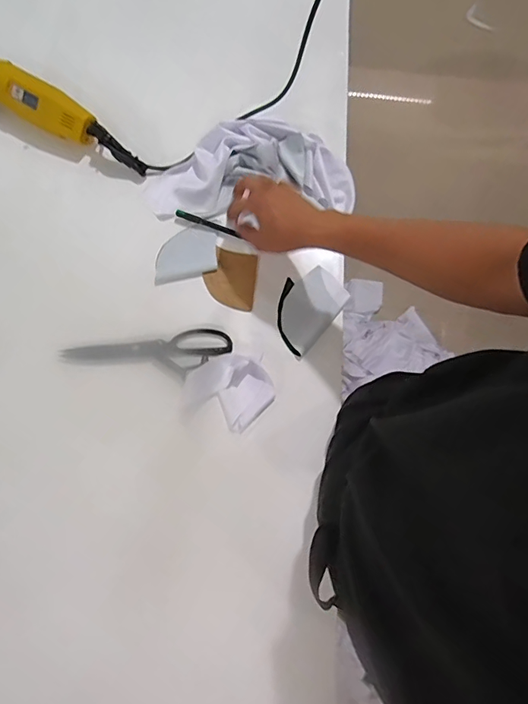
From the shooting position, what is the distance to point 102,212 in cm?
67.7

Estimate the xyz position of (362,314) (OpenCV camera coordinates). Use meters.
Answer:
(0.337, -0.129, 1.532)

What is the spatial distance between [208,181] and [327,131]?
238 millimetres

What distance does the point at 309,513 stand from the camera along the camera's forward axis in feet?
1.84

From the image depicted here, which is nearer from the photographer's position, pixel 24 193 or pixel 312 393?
pixel 312 393

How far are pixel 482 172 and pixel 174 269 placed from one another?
182.2 centimetres

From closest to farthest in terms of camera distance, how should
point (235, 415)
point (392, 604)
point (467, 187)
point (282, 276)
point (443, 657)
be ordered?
point (443, 657)
point (392, 604)
point (235, 415)
point (282, 276)
point (467, 187)

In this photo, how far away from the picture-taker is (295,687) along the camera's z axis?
0.50 metres

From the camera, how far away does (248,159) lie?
677 mm

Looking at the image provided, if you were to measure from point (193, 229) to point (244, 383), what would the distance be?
245mm

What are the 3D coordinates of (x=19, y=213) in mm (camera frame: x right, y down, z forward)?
(-369, -209, 673)

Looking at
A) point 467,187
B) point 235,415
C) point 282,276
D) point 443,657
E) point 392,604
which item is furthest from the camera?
point 467,187

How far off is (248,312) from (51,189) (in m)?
0.37

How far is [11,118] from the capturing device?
709mm

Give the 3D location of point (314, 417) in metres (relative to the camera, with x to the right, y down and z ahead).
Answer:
(0.065, 0.085, 0.586)

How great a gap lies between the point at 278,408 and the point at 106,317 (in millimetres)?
269

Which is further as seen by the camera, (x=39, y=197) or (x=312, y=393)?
(x=39, y=197)

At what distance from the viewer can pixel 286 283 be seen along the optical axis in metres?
0.65

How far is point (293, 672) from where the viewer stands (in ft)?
1.65

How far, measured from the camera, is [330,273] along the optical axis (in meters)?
0.65

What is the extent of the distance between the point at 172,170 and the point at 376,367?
904 mm

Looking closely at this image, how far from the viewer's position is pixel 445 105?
1821mm
